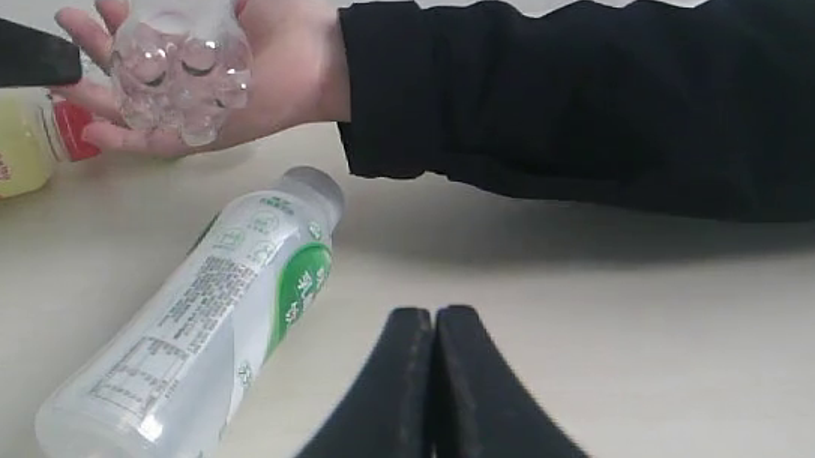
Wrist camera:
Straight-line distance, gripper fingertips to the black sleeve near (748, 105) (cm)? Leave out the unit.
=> 25.6
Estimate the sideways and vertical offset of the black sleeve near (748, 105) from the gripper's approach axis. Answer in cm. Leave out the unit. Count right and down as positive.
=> [14.3, 2.0]
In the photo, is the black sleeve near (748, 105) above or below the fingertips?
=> above
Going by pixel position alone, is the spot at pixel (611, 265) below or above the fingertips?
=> above
